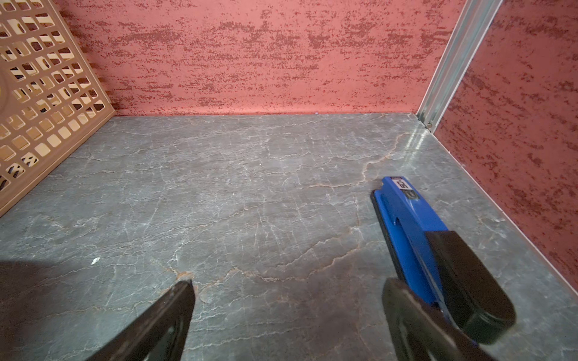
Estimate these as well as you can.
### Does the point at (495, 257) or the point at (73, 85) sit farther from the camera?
The point at (73, 85).

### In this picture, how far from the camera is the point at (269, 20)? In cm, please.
34.1 cm.

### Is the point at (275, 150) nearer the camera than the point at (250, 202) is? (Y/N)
N.

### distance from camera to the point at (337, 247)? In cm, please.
21.5 cm.

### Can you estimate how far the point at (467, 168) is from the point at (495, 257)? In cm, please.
21.2 cm.

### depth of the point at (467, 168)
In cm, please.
35.9 cm.

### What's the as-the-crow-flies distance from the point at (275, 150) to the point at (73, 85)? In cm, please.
37.2 cm.

